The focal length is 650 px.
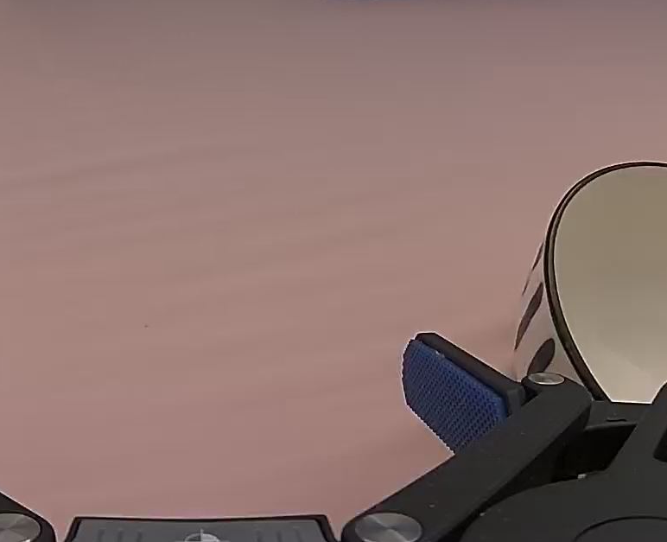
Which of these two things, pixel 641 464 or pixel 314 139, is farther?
pixel 314 139

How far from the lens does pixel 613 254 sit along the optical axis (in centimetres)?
17.2

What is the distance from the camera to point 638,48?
13.90 inches

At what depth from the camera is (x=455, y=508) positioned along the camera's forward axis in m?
0.07

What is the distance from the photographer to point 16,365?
0.580 ft

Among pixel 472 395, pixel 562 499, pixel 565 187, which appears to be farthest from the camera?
pixel 565 187

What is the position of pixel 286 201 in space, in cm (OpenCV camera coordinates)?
(-1.7, -2.5, 23.5)

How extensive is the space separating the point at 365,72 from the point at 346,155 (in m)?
0.07

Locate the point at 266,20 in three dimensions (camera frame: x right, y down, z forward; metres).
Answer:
(-0.033, -0.133, 0.325)

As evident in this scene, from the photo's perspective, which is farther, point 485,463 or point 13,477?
point 13,477

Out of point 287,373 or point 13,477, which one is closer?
point 13,477

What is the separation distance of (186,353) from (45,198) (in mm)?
88

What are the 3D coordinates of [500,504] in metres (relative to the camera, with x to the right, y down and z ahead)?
(0.020, 0.027, 0.070)

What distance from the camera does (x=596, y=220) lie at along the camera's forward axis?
174 mm

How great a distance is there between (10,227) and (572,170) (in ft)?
0.75

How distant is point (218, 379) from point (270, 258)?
49 millimetres

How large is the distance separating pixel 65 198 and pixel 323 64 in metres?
0.14

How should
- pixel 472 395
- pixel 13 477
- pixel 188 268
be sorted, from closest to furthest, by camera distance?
1. pixel 472 395
2. pixel 13 477
3. pixel 188 268

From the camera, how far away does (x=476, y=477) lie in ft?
0.25

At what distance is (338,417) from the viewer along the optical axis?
0.595 feet

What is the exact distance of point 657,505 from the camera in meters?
0.07

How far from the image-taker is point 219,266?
21.2cm
